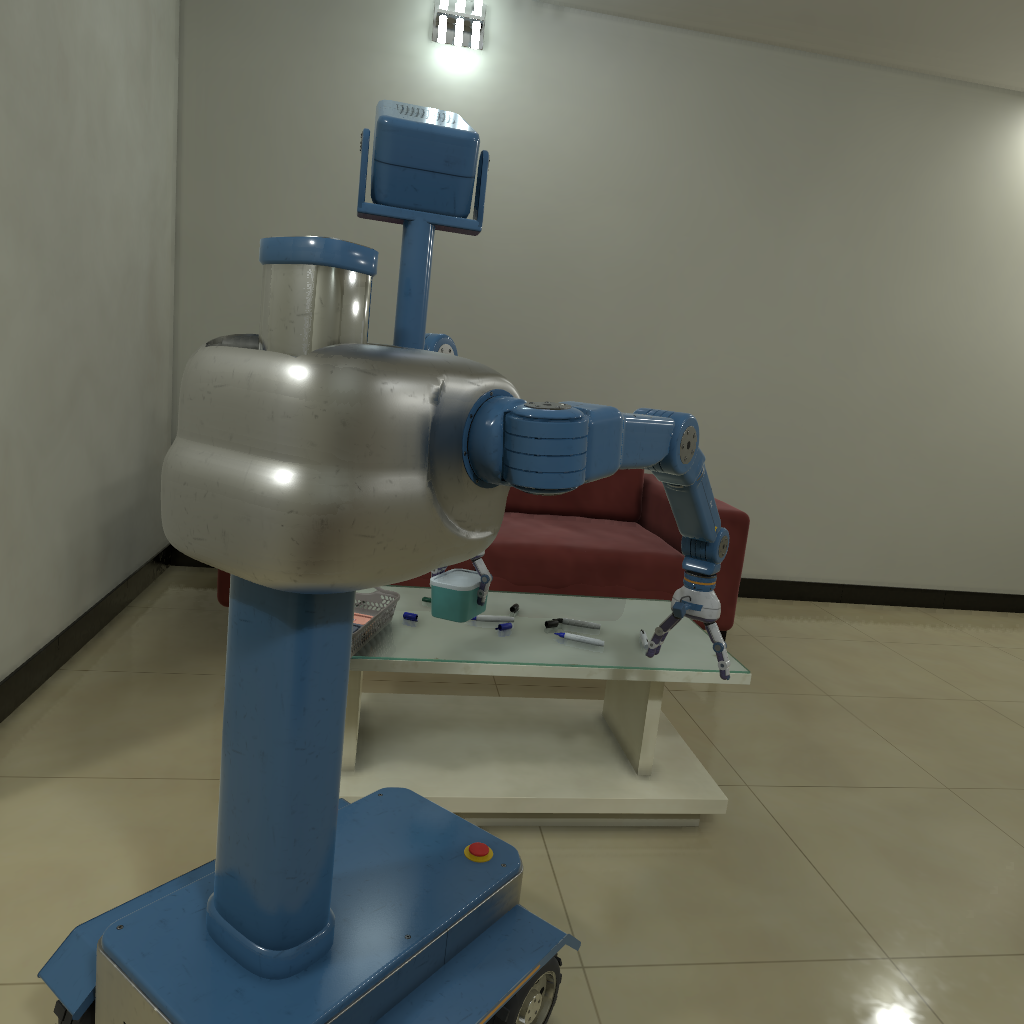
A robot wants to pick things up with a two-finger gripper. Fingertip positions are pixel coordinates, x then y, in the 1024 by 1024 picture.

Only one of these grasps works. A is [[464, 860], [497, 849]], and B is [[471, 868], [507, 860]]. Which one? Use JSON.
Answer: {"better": "A", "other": "misses"}

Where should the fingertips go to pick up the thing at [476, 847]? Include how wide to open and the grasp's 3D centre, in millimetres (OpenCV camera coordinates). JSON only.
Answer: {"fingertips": [[460, 849], [495, 853]], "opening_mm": 57, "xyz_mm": [-55, 553, 1238]}

